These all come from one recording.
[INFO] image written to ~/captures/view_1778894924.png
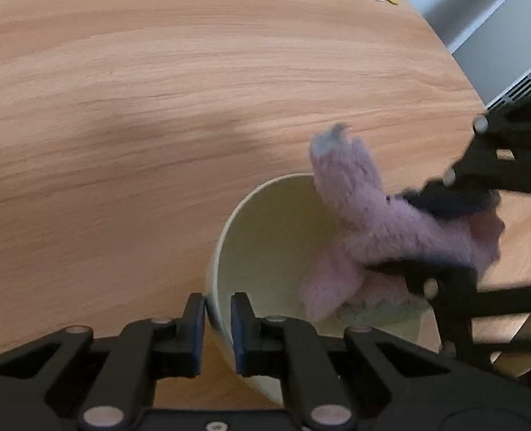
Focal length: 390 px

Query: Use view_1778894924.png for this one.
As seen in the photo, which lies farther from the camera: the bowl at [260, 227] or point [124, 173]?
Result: Point [124, 173] is further away.
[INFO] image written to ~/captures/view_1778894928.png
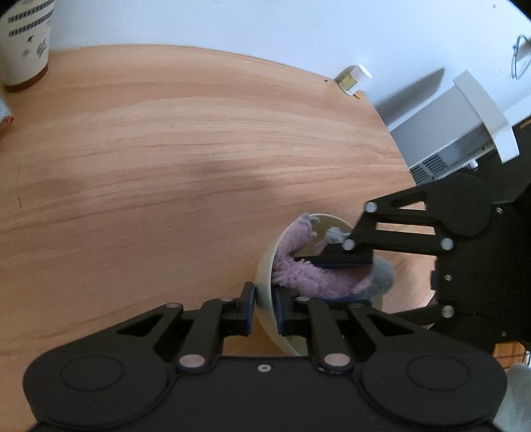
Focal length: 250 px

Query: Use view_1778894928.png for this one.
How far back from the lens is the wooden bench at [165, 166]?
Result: Its depth is about 0.198 m.
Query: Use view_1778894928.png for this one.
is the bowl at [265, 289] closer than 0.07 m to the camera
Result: No.
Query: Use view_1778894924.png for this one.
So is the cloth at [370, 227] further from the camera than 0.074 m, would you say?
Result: Yes.
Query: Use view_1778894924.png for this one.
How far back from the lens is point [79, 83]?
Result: I'd estimate 0.219 m.
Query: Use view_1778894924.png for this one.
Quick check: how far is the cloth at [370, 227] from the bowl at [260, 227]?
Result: Close to 0.047 m.
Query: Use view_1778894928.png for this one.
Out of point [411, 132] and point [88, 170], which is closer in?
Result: The closer one is point [88, 170].
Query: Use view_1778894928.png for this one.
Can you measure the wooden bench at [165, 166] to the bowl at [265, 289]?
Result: ~0.140 m
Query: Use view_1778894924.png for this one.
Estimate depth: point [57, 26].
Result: Its depth is about 0.229 m.
